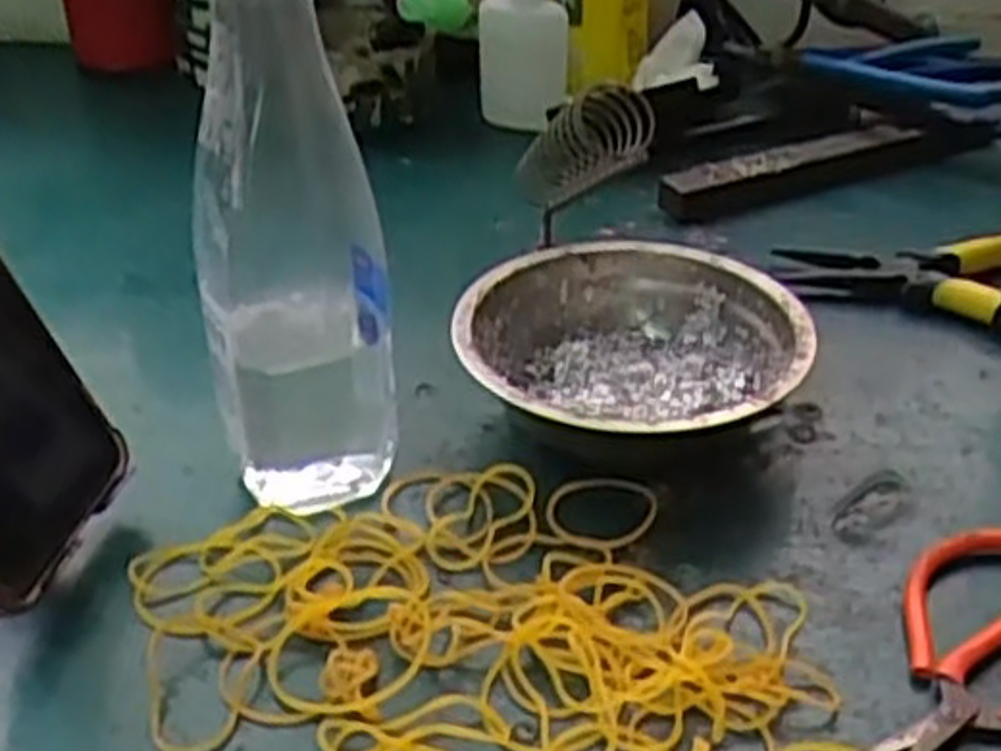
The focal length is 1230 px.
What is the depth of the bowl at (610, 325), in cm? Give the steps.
Edge pixels: (448, 334), (817, 334)
Physical size ≈ 13.8 cm
Size in the image = 817 - 448 = 369 px
Distance from the camera = focal length × physical size / size in the image = 1230 × 13.8 / 369 = 46.0 cm
